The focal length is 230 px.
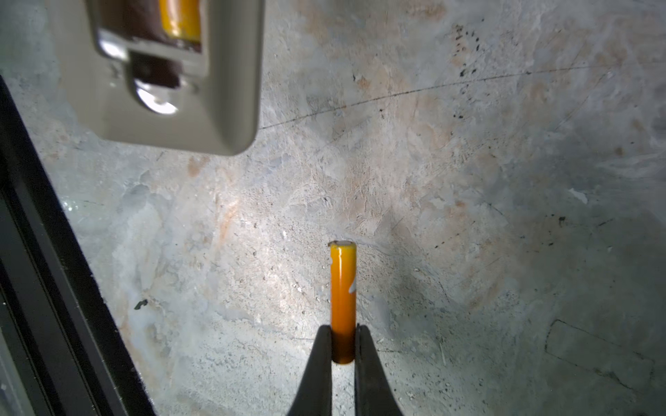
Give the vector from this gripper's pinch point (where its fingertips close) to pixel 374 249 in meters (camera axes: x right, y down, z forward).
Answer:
(0.020, -0.025, 0.048)

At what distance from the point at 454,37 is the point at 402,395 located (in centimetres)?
20.5

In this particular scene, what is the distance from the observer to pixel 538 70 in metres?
0.141

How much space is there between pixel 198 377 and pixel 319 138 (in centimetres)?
16.1

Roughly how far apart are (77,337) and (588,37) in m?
0.369

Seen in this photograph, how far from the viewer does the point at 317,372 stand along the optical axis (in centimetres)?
6.8

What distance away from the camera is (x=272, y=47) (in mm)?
158

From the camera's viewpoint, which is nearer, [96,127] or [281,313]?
[96,127]

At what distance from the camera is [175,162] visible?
0.519 ft

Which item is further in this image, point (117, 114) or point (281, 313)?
point (281, 313)

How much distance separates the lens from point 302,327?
0.143 meters

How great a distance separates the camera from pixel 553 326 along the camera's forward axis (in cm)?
13.1

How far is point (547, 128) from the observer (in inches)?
5.46

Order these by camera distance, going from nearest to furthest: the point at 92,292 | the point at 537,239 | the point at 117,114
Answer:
the point at 117,114 → the point at 537,239 → the point at 92,292

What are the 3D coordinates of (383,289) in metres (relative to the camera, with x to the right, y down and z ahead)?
(0.024, 0.048, 0.140)

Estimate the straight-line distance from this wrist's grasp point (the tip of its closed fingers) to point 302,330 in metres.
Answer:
0.058

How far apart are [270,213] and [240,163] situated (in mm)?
37

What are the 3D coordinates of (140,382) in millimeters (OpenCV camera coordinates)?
(-131, 108, 151)

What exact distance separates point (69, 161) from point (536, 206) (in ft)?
1.013

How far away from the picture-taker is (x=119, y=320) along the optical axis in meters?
0.154

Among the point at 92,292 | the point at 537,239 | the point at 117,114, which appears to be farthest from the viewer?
the point at 92,292

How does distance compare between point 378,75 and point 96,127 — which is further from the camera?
point 378,75

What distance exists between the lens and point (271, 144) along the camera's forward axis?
153mm

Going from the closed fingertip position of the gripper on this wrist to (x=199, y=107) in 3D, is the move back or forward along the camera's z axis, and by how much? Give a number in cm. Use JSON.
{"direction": "back", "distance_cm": 2.9}

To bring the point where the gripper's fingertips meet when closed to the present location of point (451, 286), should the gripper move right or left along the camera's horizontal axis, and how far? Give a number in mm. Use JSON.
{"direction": "right", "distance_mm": 65}

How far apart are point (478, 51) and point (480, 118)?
0.131 feet

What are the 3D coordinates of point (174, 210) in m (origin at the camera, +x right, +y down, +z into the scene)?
(-0.112, 0.004, 0.156)
